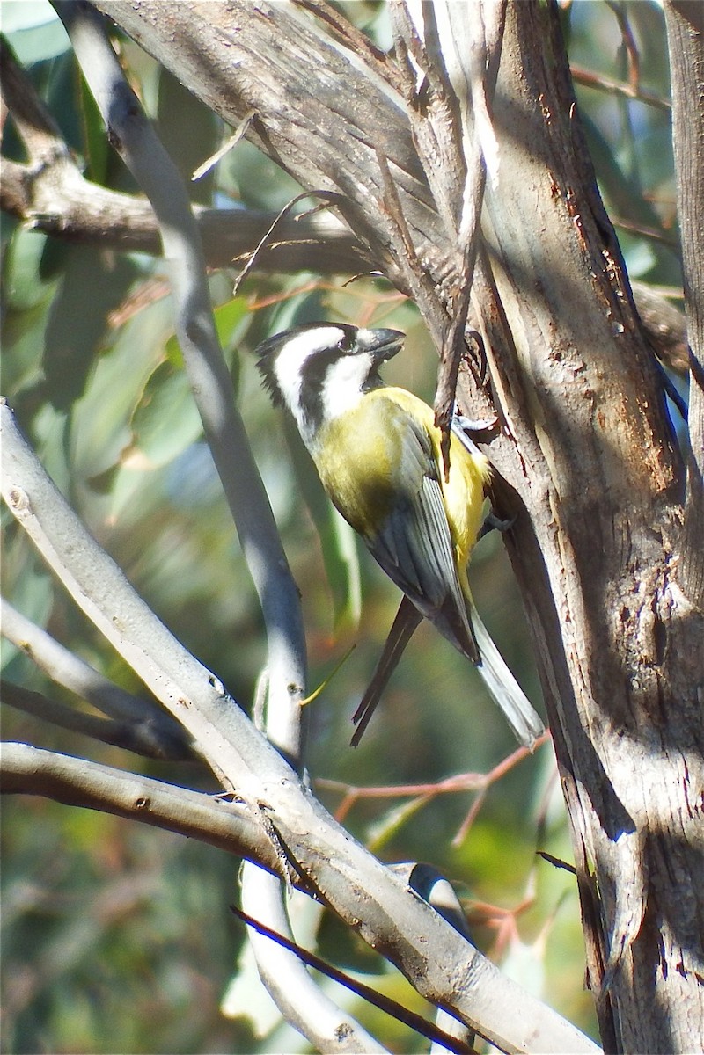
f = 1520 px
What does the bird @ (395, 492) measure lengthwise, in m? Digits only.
0.150
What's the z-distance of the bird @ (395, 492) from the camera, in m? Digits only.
0.478
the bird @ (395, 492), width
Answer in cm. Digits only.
4.7
